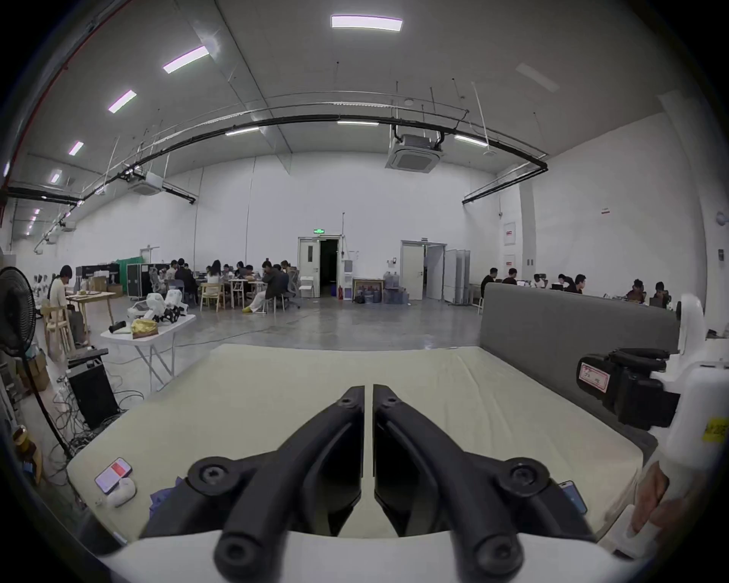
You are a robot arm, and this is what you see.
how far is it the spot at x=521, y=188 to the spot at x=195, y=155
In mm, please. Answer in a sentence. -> The direct distance between the spot at x=521, y=188 and the spot at x=195, y=155 works out to 11860 millimetres.
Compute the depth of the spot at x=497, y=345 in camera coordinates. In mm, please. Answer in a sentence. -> The spot at x=497, y=345 has a depth from the camera of 1276 millimetres.
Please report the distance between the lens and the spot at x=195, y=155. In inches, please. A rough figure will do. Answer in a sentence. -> From the viewpoint of this photo, the spot at x=195, y=155 is 203 inches away.
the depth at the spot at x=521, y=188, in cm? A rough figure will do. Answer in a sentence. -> The spot at x=521, y=188 appears at a camera distance of 587 centimetres.
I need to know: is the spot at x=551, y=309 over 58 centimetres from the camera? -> yes
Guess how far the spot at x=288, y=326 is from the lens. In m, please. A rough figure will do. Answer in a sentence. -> The spot at x=288, y=326 appears at a camera distance of 3.69 metres.
